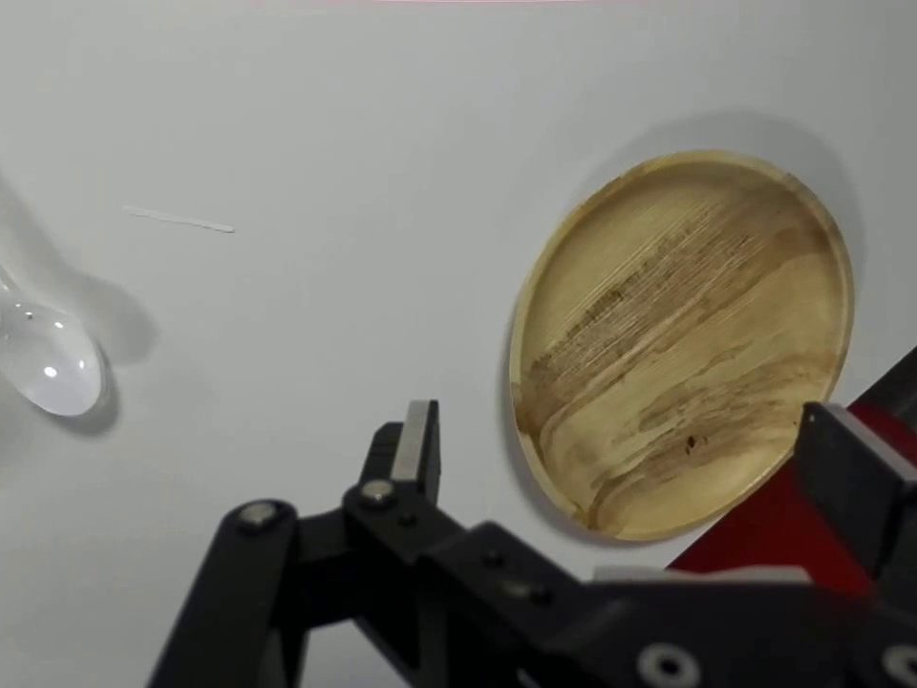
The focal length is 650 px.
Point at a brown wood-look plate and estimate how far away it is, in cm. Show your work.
Position in the image: (683, 323)
Edge pixels: (558, 507), (787, 175)
Span in pixels = √((787 − 558)² + (507 − 175)²) = 403 px
Physical span ≈ 26.5 cm
Depth = focal length × physical span ÷ span in pixels = 650 × 26.5 ÷ 403 = 42.7 cm
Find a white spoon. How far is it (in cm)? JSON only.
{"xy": [47, 352], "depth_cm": 30.8}
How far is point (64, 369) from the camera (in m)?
0.313
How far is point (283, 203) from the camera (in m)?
0.337
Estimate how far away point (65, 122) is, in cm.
29.6
